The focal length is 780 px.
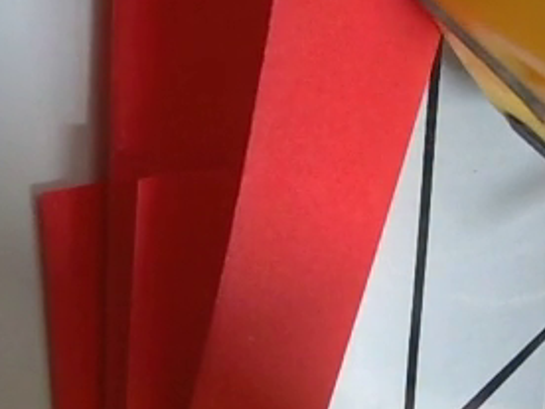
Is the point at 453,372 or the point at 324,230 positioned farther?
the point at 453,372

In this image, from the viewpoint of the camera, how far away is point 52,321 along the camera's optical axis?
62 mm

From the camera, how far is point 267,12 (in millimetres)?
63

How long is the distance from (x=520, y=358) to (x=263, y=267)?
13.0cm

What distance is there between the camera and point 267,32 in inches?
2.48

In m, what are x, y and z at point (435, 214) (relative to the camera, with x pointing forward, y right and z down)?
(0.124, 0.026, 0.002)

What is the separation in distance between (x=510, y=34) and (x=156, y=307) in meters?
0.038

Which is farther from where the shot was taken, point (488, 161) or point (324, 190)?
point (488, 161)

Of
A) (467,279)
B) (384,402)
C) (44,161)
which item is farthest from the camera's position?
(467,279)

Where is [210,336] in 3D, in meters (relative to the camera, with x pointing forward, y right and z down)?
(0.069, -0.005, 0.012)

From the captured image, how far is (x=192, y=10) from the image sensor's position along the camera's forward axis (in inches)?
2.46

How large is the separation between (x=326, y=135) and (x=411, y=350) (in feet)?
0.206

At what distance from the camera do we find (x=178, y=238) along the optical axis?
0.066 metres

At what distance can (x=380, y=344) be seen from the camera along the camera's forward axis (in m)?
0.114

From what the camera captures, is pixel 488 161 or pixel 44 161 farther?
pixel 488 161

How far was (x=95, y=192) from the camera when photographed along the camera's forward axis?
64 mm

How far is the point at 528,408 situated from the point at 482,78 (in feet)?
0.419

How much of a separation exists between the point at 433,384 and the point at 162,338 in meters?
0.080

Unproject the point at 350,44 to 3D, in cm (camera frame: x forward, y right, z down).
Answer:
(7.0, 0.7, -1.4)

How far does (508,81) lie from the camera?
0.262ft

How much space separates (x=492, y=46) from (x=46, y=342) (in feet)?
0.153

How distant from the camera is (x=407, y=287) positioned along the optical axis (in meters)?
0.119

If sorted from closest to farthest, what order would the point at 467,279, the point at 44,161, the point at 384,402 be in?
the point at 44,161 < the point at 384,402 < the point at 467,279
